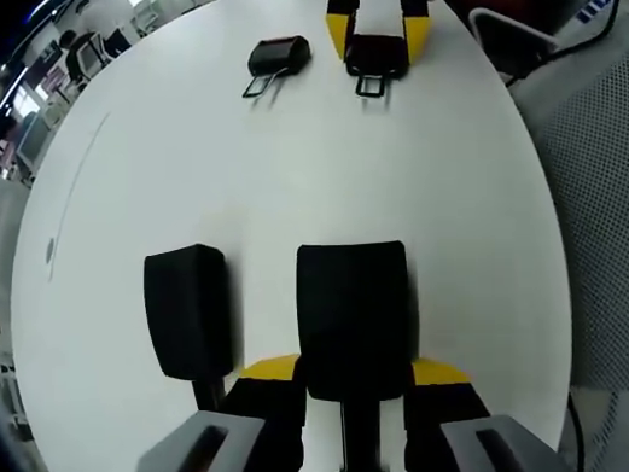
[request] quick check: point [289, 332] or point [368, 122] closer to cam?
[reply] point [289, 332]
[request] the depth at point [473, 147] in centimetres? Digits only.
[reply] 14.4
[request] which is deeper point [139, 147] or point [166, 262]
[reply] point [139, 147]
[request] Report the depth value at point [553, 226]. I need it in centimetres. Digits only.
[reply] 11.6
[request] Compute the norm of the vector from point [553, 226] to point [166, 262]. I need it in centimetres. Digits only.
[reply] 24.6
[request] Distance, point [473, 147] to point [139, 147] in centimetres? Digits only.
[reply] 31.0
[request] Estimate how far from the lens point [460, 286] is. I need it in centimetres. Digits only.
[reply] 12.2
